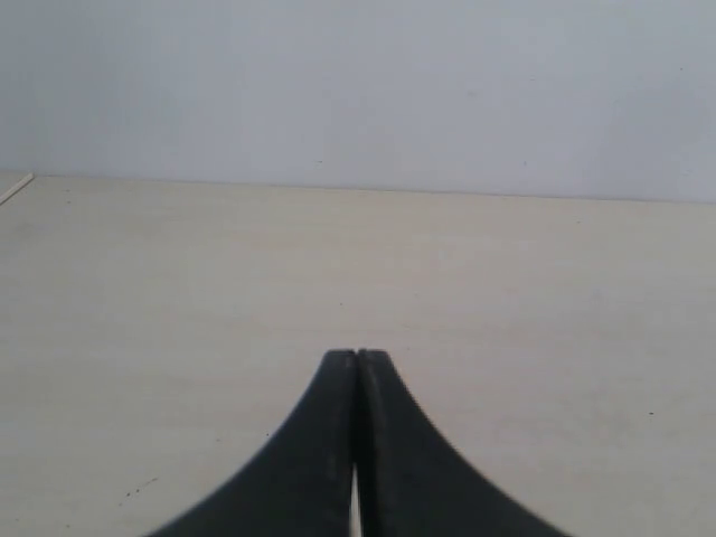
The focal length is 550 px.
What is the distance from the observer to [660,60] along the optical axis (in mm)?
612

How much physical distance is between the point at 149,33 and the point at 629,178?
588mm

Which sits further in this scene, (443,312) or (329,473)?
(443,312)

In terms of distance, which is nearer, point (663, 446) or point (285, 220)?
point (663, 446)

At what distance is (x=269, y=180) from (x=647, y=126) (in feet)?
1.50

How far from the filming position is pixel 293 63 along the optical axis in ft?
2.00

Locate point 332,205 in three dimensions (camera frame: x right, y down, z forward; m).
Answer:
(-0.028, -0.046, 0.656)

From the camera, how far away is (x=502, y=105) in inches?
25.16

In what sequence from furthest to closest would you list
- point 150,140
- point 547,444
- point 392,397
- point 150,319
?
1. point 150,140
2. point 150,319
3. point 547,444
4. point 392,397

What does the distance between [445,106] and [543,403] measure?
0.37 m

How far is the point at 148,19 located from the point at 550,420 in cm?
54.3

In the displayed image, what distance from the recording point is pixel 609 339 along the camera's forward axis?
0.46m

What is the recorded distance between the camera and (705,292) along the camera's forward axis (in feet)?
1.72

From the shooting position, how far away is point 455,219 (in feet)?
2.09

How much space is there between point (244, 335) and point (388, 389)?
358 millimetres

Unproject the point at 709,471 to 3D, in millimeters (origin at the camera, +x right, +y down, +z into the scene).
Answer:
(220, 141, 344)

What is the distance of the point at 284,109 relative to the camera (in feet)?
2.10

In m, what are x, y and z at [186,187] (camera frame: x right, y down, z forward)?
(-0.209, -0.069, 0.680)

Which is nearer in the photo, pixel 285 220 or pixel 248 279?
pixel 248 279

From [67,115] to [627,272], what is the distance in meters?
0.64

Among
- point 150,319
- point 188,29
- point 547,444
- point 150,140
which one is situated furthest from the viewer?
point 150,140

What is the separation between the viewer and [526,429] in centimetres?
36.8

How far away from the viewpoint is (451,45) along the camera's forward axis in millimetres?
601
